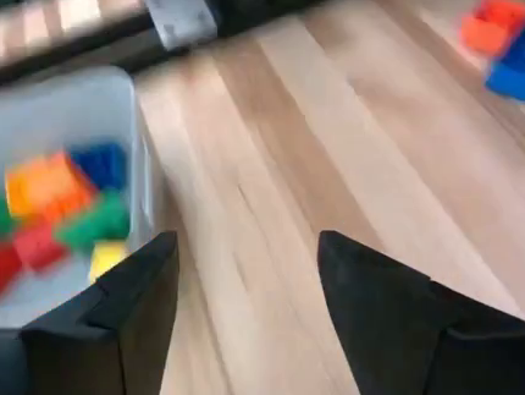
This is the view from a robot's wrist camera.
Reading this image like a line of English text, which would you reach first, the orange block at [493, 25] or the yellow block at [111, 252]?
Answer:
the yellow block
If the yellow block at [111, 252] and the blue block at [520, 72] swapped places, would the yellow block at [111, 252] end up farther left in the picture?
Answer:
no
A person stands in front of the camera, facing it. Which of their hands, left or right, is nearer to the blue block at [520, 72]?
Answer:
left
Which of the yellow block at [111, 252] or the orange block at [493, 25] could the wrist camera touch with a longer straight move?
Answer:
the orange block
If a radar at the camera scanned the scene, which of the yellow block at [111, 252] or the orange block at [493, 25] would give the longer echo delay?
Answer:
the orange block
